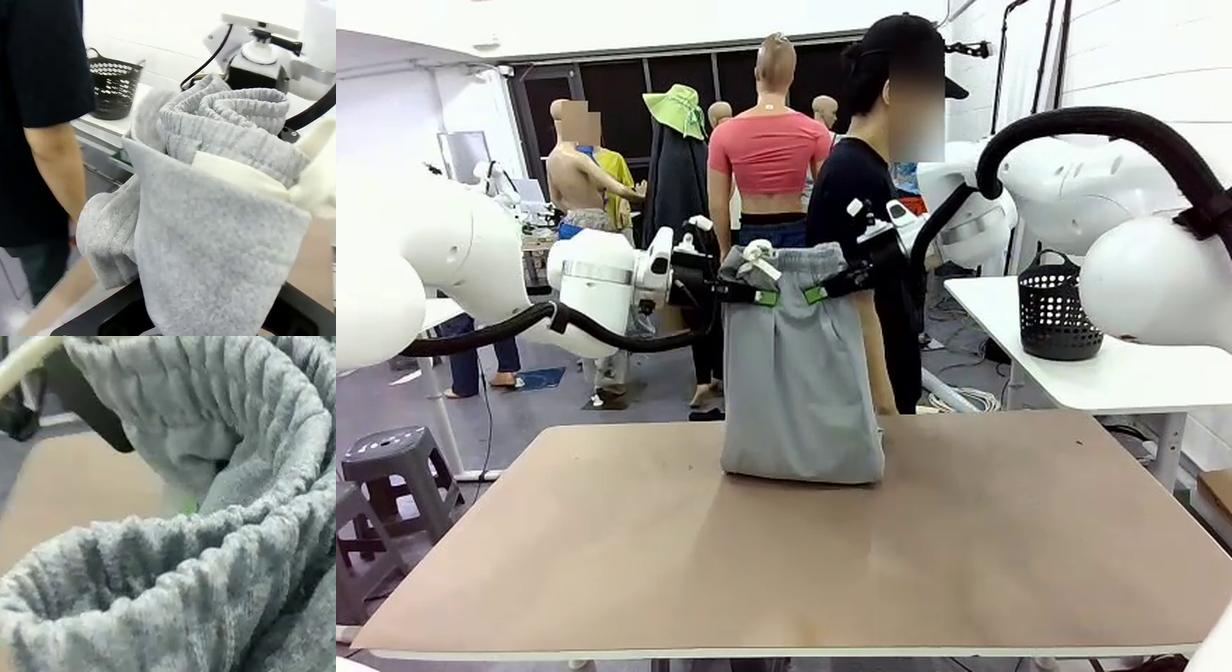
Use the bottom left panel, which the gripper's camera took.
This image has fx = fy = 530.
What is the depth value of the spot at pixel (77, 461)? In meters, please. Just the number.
0.820
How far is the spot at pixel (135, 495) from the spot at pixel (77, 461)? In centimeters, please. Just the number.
14.6
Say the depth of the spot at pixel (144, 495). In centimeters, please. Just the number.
71.8
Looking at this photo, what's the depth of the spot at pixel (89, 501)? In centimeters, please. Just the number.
74.0
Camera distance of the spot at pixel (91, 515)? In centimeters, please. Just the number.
71.5
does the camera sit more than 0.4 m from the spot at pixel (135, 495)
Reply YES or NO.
YES
